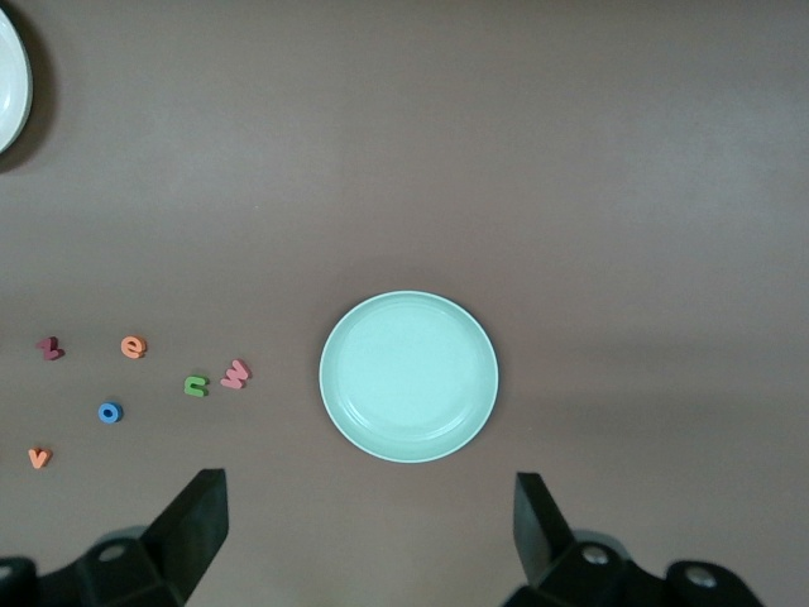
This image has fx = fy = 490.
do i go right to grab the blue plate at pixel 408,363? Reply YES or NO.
YES
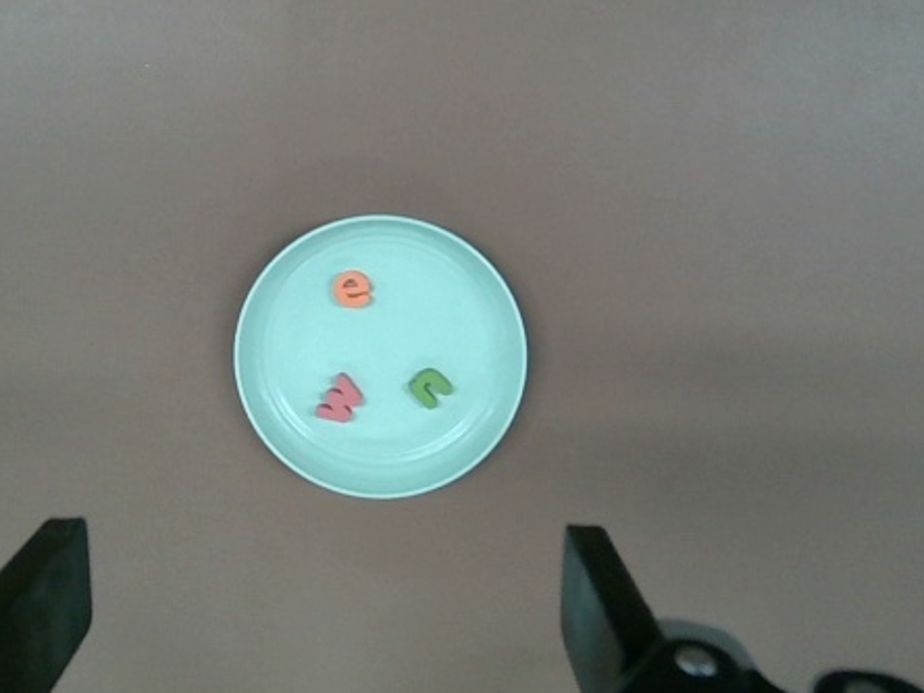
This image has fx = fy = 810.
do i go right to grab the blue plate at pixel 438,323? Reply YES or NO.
YES
